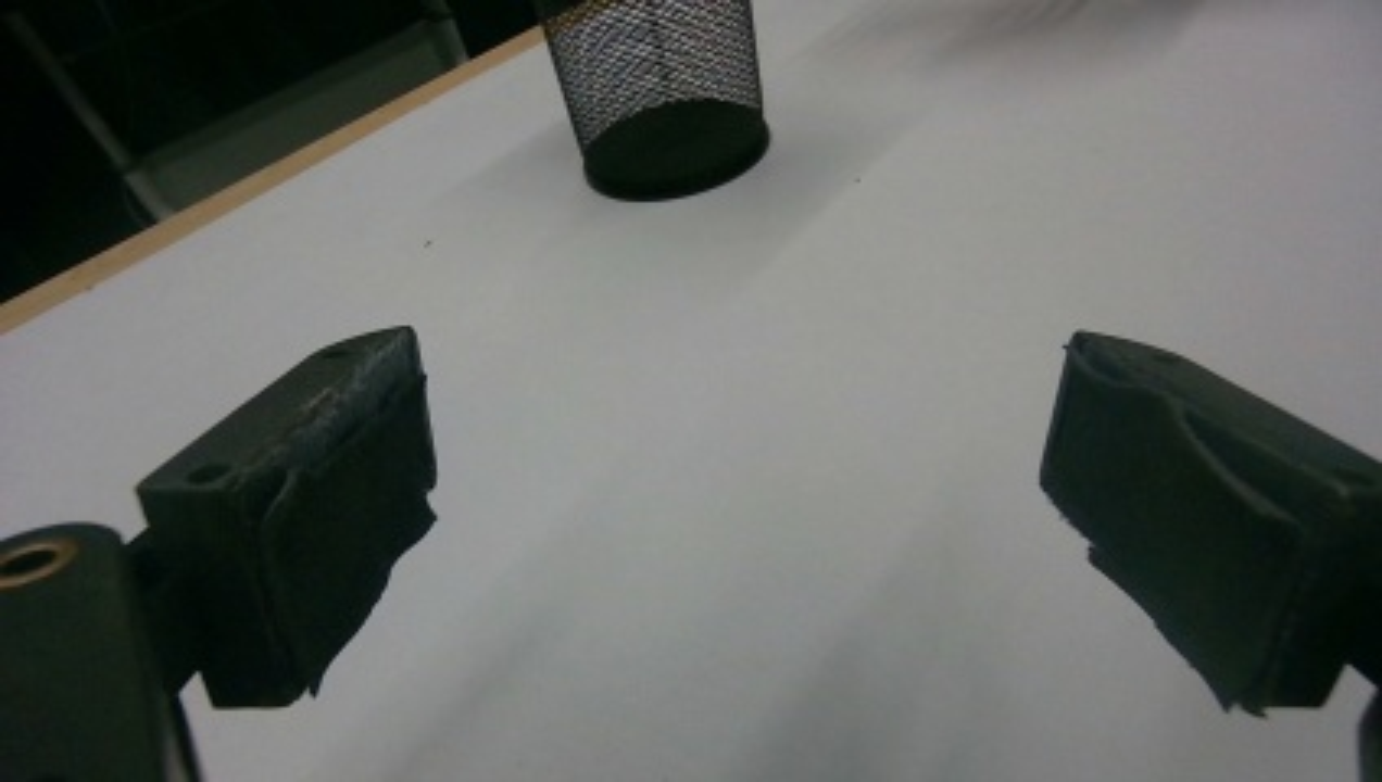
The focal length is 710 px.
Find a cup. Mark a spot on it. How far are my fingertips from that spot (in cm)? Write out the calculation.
Where the fingertips would meet: pixel (753, 403), depth ≈ 11.2 cm
Cup: pixel (656, 89), depth ≈ 26.3 cm
Ahead = object depth - fingertip depth = 26.3 - 11.2 = 15.1 cm
Right of the fingertips ≈ -2.3 cm
Down from the fingertips ≈ -11.5 cm
Straight-line distance = √(ahead² + right² + down²) = √(15.1² + (-2.3)² + (-11.5)²) = 19.1 cm
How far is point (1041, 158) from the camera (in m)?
0.261
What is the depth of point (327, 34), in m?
1.594
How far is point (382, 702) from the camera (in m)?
0.154
